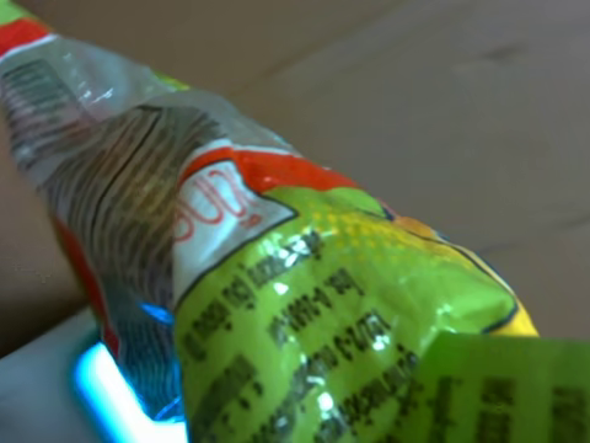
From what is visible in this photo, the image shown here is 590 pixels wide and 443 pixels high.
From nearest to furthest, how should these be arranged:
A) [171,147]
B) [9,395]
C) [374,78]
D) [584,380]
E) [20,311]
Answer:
[584,380]
[171,147]
[9,395]
[20,311]
[374,78]

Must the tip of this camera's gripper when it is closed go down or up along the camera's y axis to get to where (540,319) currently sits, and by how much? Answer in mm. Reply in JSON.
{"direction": "down", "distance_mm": 25}

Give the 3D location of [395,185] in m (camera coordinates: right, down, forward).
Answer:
(0.058, -0.021, 0.233)

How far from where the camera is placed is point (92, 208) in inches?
2.95

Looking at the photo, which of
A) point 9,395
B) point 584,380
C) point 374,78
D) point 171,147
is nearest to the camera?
point 584,380

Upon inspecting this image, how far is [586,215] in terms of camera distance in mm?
212

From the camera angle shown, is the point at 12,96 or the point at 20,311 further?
the point at 20,311

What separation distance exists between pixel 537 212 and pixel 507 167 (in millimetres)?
31

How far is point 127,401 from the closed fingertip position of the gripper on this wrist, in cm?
8.3

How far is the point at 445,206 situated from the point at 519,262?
0.054 m

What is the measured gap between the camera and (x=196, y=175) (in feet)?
0.206

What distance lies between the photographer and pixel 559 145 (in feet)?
0.662

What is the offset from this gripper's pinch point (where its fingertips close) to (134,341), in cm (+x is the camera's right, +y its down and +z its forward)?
(-3.1, -1.0, -1.4)

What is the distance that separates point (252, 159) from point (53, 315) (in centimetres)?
18.1

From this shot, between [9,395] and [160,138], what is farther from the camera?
[9,395]

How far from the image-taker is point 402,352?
0.179 ft

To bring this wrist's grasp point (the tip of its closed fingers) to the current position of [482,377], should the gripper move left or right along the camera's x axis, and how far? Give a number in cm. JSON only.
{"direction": "right", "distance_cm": 2.5}

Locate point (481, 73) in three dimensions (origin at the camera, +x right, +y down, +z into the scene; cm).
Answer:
(9.3, -7.4, 19.9)

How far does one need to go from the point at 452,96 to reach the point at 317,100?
72 millimetres

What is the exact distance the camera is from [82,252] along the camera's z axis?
0.078 metres

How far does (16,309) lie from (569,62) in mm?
283

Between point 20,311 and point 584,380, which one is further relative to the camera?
point 20,311

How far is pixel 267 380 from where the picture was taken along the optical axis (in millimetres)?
52

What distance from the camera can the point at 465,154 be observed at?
0.710 feet

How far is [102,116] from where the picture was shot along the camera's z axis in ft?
0.258

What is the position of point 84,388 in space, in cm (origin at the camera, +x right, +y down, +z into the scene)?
(-7.5, 5.9, 14.0)

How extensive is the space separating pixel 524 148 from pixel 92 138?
8.09 inches
